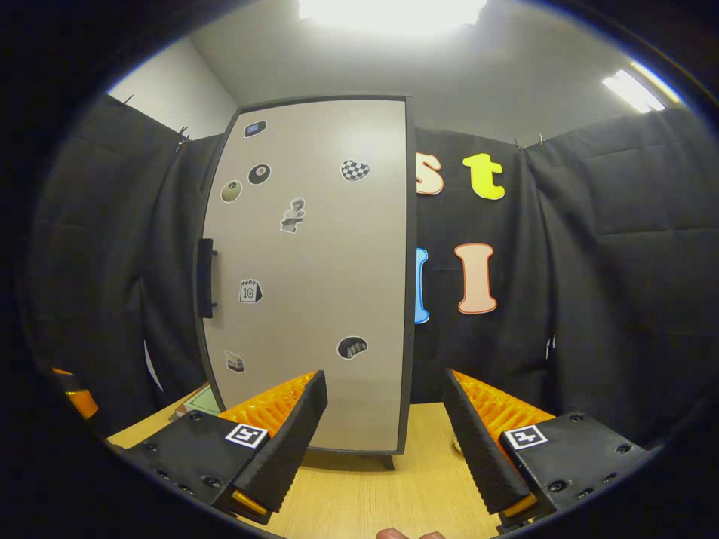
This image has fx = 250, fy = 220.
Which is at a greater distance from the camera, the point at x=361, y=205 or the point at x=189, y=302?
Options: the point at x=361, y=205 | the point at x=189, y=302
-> the point at x=189, y=302
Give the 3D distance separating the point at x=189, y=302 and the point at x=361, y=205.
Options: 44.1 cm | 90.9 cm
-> 90.9 cm
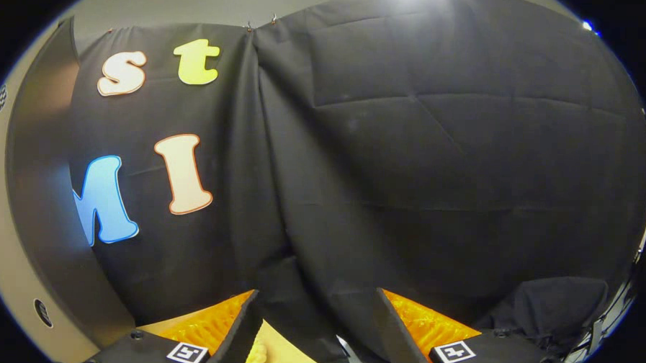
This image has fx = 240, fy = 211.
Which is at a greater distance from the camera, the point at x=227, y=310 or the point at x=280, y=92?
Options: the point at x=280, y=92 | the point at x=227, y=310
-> the point at x=280, y=92
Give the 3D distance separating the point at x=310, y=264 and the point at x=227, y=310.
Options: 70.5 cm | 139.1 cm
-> 70.5 cm
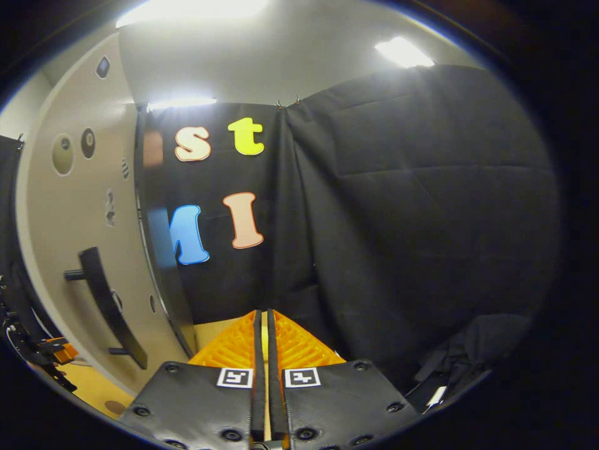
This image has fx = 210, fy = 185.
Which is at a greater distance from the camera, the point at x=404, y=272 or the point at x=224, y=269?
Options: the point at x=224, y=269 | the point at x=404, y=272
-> the point at x=224, y=269
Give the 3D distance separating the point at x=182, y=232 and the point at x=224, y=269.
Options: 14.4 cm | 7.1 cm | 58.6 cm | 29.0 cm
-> 29.0 cm
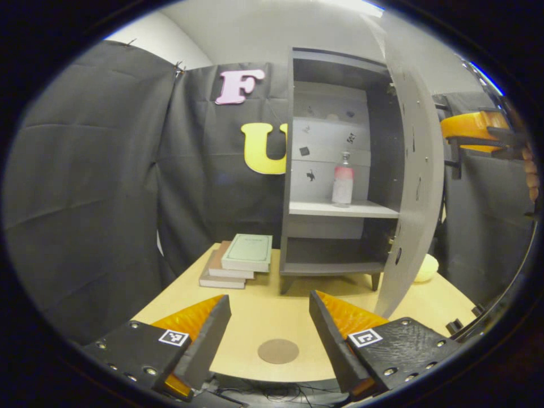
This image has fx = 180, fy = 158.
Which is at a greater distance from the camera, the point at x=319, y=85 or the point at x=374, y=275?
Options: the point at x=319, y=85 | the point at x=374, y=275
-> the point at x=319, y=85
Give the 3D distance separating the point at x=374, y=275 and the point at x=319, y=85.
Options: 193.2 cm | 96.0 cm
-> 96.0 cm
